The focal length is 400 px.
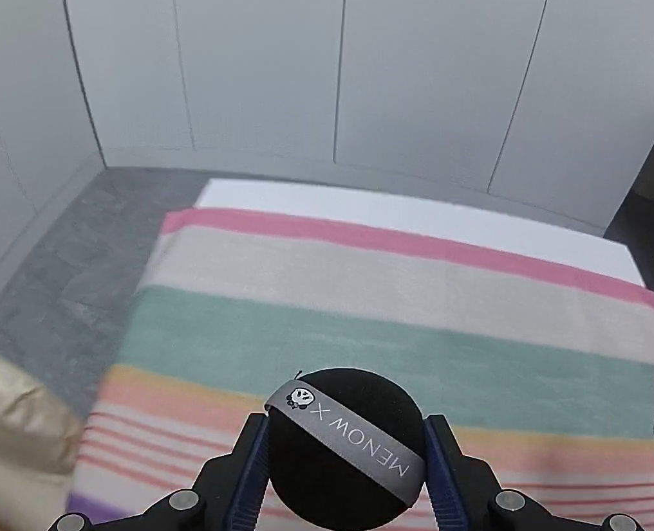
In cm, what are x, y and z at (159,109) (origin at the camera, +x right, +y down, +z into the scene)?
(-54.0, -52.2, 113.7)

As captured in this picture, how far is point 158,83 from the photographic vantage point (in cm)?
106.8

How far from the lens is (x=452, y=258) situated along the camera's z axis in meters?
0.38

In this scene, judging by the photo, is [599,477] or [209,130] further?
[209,130]

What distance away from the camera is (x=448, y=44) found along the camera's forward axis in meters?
0.84

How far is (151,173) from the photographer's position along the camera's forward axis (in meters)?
1.29

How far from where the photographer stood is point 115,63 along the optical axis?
1024 millimetres

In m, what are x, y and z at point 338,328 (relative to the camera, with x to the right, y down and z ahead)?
(0.009, 0.051, 0.314)

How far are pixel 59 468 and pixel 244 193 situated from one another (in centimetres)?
33.6

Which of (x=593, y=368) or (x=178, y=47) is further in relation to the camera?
(x=178, y=47)

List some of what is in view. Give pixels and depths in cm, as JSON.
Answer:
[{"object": "round black powder puff", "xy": [347, 449], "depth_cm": 10.4}, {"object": "striped cloth", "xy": [411, 328], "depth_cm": 31.6}]

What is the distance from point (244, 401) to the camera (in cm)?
26.6

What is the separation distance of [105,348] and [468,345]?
32.50 inches

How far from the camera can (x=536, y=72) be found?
2.684 ft

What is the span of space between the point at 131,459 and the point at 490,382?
0.911 feet

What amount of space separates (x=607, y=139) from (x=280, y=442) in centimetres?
117.3

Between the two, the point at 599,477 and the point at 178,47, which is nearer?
the point at 599,477

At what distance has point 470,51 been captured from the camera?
83.8 centimetres
